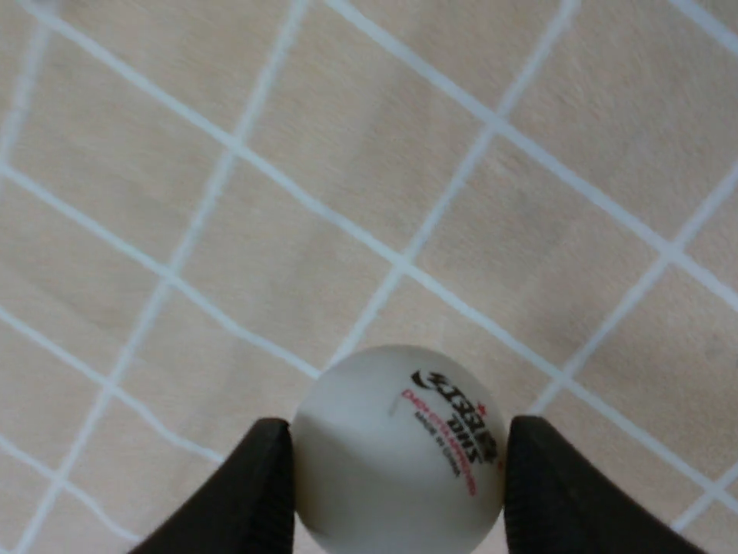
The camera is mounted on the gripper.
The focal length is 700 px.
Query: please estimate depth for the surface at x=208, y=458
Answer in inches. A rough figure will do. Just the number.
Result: 8
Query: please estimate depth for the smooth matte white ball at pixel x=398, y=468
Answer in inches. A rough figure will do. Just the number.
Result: 4
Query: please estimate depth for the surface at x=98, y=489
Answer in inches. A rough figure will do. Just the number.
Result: 8
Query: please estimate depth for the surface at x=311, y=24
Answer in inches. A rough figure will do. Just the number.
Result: 6
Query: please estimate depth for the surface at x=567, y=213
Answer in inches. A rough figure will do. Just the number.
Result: 6
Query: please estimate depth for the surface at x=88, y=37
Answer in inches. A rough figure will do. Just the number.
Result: 6
